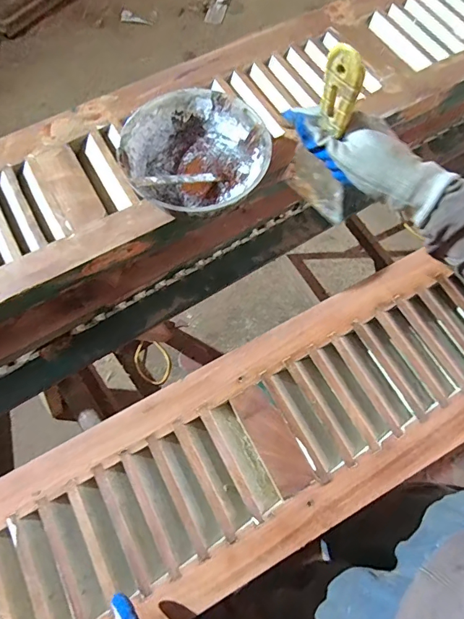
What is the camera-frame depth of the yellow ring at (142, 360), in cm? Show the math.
Edges: (155, 341), (155, 386)
Actual size across the view ≈ 15.6 cm
Apparent size = 386 − 341 = 45 px
Focal length ≈ 400 px
Distance = focal length × actual size ÷ apparent size = 400 × 15.6 ÷ 45 = 138.7 cm
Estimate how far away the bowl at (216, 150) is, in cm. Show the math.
Edges: (116, 150), (272, 150)
Actual size across the view ≈ 23.0 cm
Apparent size = 272 − 116 = 156 px
Distance = focal length × actual size ÷ apparent size = 400 × 23.0 ÷ 156 = 59.0 cm
